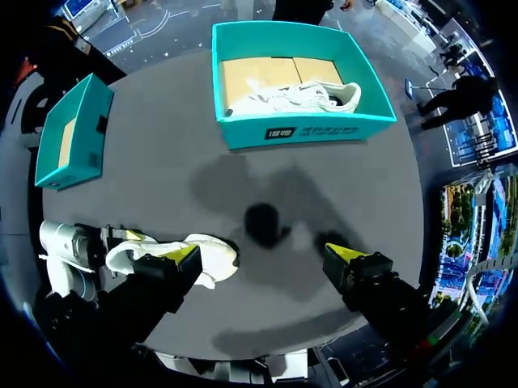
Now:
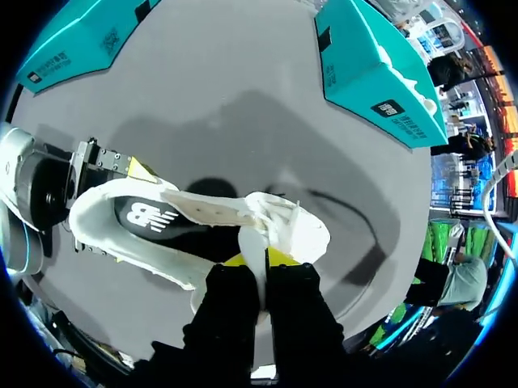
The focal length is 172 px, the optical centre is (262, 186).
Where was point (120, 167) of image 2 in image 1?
[123, 236]
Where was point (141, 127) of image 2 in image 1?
[130, 210]
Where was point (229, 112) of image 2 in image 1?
[167, 190]
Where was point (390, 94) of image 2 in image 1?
[261, 127]
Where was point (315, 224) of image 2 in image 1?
[216, 251]
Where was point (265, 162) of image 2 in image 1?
[192, 214]
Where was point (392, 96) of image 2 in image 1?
[265, 126]
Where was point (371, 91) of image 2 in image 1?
[246, 133]
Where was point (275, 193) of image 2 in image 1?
[204, 232]
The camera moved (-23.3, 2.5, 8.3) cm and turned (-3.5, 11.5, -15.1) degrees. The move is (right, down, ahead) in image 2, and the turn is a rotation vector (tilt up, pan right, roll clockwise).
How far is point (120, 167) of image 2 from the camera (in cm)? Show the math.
Match in image 1: (123, 236)
Lens distortion: too large to triangulate
Depth ~ 13.3 cm
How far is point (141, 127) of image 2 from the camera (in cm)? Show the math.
Match in image 1: (130, 210)
Lens distortion: too large to triangulate
Depth ~ 18.3 cm
